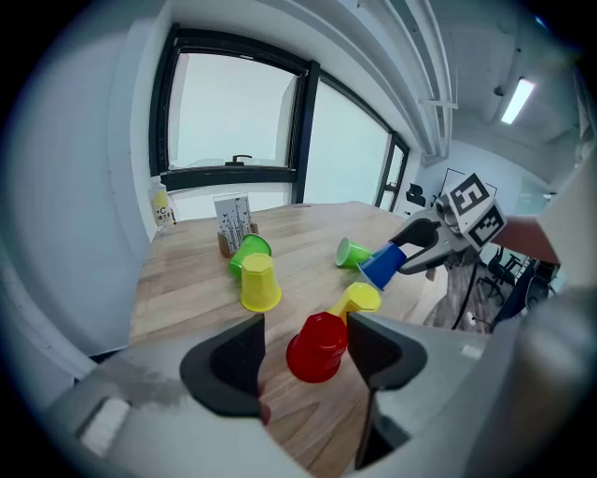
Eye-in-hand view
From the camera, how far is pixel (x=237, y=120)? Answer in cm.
roughly 65.0 cm

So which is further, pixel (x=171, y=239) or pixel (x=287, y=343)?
pixel (x=171, y=239)

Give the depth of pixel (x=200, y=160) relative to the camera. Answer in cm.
roughly 64.2 cm

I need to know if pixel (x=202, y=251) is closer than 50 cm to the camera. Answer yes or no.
yes

